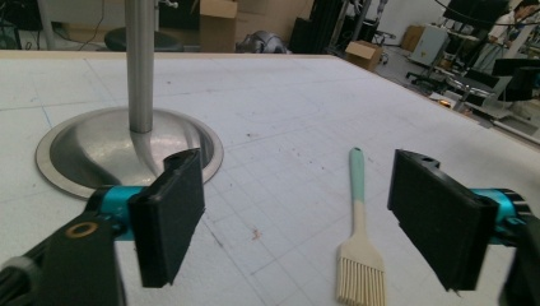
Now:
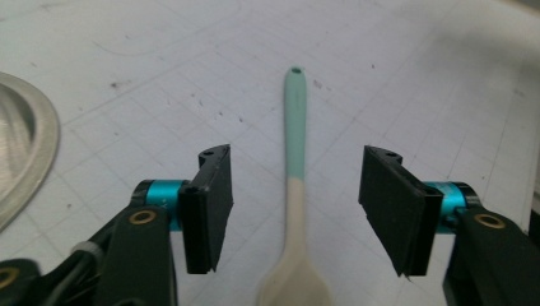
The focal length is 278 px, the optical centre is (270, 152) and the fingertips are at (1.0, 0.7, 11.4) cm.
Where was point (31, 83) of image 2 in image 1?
[207, 125]
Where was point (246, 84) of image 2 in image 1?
[325, 150]
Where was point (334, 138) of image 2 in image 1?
[382, 189]
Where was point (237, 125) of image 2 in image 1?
[321, 170]
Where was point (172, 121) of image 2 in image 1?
[282, 159]
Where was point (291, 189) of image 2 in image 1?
[356, 206]
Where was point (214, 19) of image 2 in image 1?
[303, 113]
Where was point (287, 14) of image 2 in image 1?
[349, 118]
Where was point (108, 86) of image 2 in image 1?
[245, 134]
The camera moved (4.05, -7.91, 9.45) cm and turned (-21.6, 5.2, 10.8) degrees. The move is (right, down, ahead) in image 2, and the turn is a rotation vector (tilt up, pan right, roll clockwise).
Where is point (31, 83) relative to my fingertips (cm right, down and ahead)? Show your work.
Same point in image 1: (207, 125)
Lens distortion: small
Without the rotation = (207, 125) rotated by (21.6, -5.2, -10.8) degrees = (156, 25)
Disparity in x = 156 - 31 = 125 px
Pixels from centre = 156 - 270 = -114 px
Depth = (focal length * move right - pixels from centre * move ahead) / disparity = (278 * 4.05 - (-114) * 9.45) / 125 = (1125.9 - (-1077.3)) / 125 = 2203.2 / 125 = 17.6 cm
Right of the camera ≈ -15.3 cm
Down from the camera ≈ -4.5 cm
From the fingertips = (right, down, depth) - fingertips = (-15.3, -4.5, 17.6) - (1.0, 0.7, 11.4) = (-16.3, -5.2, 6.2) cm
Between the fingers? no
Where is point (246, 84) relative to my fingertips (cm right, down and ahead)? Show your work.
Same point in image 1: (325, 150)
Lens distortion: small
Without the rotation = (325, 150) rotated by (21.6, -5.2, -10.8) degrees = (291, 32)
Disparity in y = 32 - 84 = -52 px
Pixels from centre = 32 - 152 = -120 px
Depth = (focal length * move down - pixels from centre * move ahead) / disparity = (278 * (-7.91) - (-120) * 9.45) / (-52) = (-2198.98 - (-1134)) / (-52) = -1064.98 / (-52) = 20.5 cm
Right of the camera = (x - centre x) * depth / focal length = (246 - 270) * 20.5 / 278 = -1.8 cm
Down from the camera = (y - centre y) * depth / focal length = (84 - 152) * 20.5 / 278 = -5.0 cm
From the fingertips = (right, down, depth) - fingertips = (-1.8, -5.0, 20.5) - (1.0, 0.7, 11.4) = (-2.8, -5.7, 9.1) cm
Between the fingers? no
